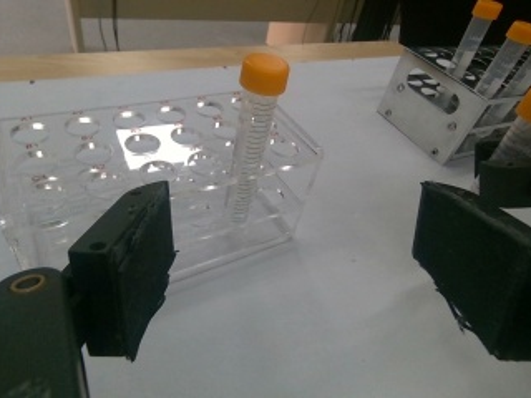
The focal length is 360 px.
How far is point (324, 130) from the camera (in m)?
0.358
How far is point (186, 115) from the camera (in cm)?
20.9
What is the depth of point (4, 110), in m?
0.296
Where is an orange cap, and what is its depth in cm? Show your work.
Position in the image: (266, 68)
Edge pixels: (241, 69), (287, 78)
Size in pixels = sqrt((287 - 241)^2 + (78 - 69)^2) = 47 px
Actual size ≈ 2.0 cm
Depth = focal length * actual size / size in pixels = 360 * 2.0 / 47 = 15.3 cm
